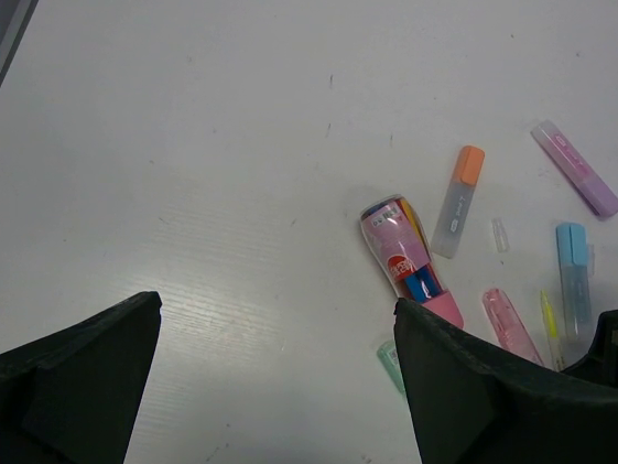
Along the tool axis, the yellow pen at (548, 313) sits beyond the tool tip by 13.8 cm.
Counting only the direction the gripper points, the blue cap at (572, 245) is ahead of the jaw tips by 19.2 cm.
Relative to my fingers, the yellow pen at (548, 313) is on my right.
